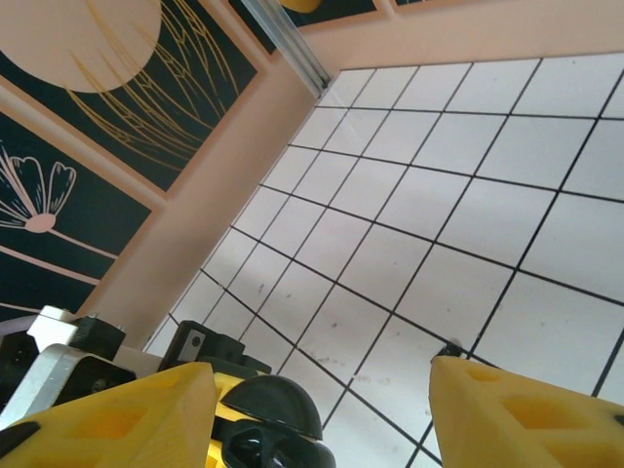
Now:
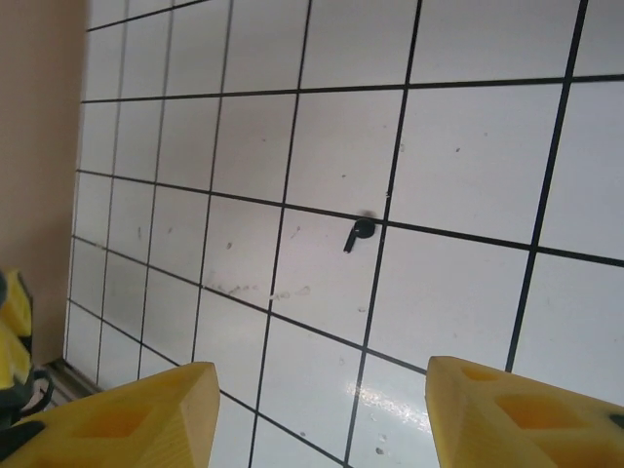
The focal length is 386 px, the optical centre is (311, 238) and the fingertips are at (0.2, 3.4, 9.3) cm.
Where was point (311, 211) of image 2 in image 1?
[413, 324]
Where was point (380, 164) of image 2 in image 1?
[480, 313]
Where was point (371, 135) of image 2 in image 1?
[480, 291]
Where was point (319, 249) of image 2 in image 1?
[410, 354]
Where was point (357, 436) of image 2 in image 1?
out of view
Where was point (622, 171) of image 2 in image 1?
out of view
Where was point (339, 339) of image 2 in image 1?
[400, 430]
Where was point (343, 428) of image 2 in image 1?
out of view
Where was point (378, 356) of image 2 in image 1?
[429, 456]
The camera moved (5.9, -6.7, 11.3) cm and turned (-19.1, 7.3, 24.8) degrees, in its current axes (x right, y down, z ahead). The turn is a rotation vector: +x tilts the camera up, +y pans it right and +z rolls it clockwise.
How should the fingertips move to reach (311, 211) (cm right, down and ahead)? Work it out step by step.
In image 1: (413, 324)
Lens distortion: small
Corrected for the turn = (413, 324) rotated by (19.1, -7.3, -24.8) degrees = (361, 158)
Shift in y = 158 − 211 = -53 px
Pixels from centre = 158 − 238 = -80 px
Depth = (focal length × move down − pixels from centre × move ahead) ÷ shift = (386 × (-6.7) − (-80) × 11.3) ÷ (-53) = (-2586.2 − (-904)) ÷ (-53) = -1682.2 ÷ (-53) = 31.7 cm
Right of the camera = (x − centre x) × depth ÷ focal length = (311 − 311) × 31.7 ÷ 386 = 0.0 cm
Down from the camera = (y − centre y) × depth ÷ focal length = (211 − 238) × 31.7 ÷ 386 = -2.2 cm
From the fingertips = (right, down, depth) − fingertips = (0.0, -2.2, 31.7) − (0.2, 3.4, 9.3) = (-0.2, -5.6, 22.4) cm
Between the fingers? no
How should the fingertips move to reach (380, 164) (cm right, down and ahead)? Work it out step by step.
In image 1: (480, 313)
Lens distortion: small
Corrected for the turn = (480, 313) rotated by (19.1, -7.3, -24.8) degrees = (416, 121)
Shift in y = 121 − 164 = -43 px
Pixels from centre = 121 − 238 = -117 px
Depth = (focal length × move down − pixels from centre × move ahead) ÷ shift = (386 × (-6.7) − (-117) × 11.3) ÷ (-43) = (-2586.2 − (-1322.1)) ÷ (-43) = -1264.1 ÷ (-43) = 29.4 cm
Right of the camera = (x − centre x) × depth ÷ focal length = (380 − 311) × 29.4 ÷ 386 = 5.3 cm
Down from the camera = (y − centre y) × depth ÷ focal length = (164 − 238) × 29.4 ÷ 386 = -5.6 cm
From the fingertips = (right, down, depth) − fingertips = (5.3, -5.6, 29.4) − (0.2, 3.4, 9.3) = (5.1, -9.0, 20.1) cm
Between the fingers? no
